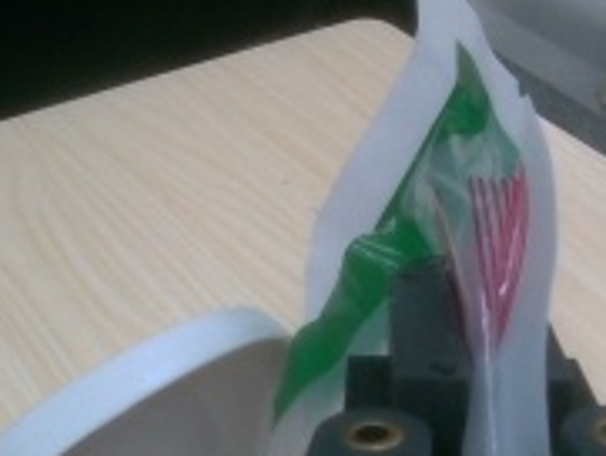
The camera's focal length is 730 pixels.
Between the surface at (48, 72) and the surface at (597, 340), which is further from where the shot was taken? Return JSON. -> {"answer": "surface at (48, 72)"}
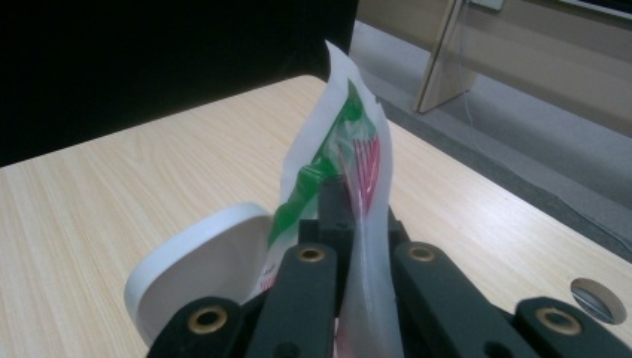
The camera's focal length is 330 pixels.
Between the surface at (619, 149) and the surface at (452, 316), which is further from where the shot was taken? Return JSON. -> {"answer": "surface at (619, 149)"}
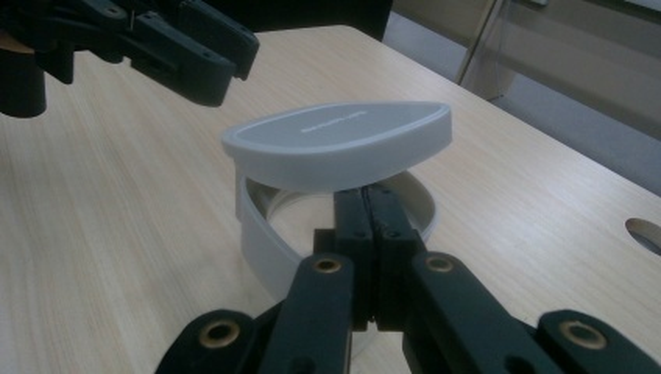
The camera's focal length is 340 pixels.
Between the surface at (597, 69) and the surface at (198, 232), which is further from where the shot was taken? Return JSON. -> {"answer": "surface at (597, 69)"}
